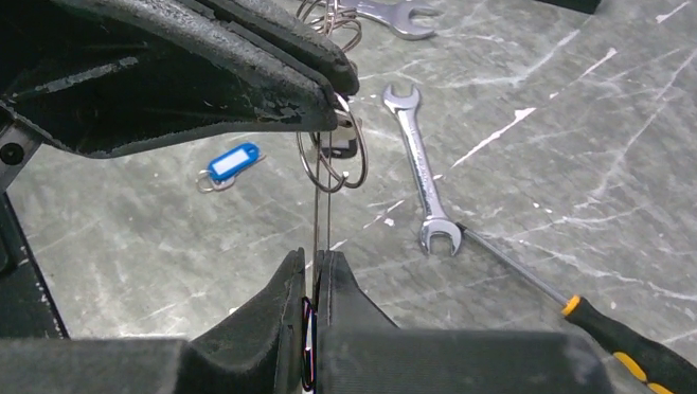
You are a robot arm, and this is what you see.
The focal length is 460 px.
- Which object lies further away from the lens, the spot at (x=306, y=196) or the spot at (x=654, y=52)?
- The spot at (x=654, y=52).
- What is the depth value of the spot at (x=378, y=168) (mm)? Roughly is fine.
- Around 400 mm.
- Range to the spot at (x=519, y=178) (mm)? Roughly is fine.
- Around 393 mm.
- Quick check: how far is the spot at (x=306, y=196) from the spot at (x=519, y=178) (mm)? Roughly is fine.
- Around 181 mm.
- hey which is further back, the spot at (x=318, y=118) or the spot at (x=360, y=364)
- The spot at (x=318, y=118).
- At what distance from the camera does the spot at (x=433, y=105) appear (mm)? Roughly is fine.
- Around 428 mm.
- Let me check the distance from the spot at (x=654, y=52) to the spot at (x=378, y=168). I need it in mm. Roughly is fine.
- Around 298 mm.
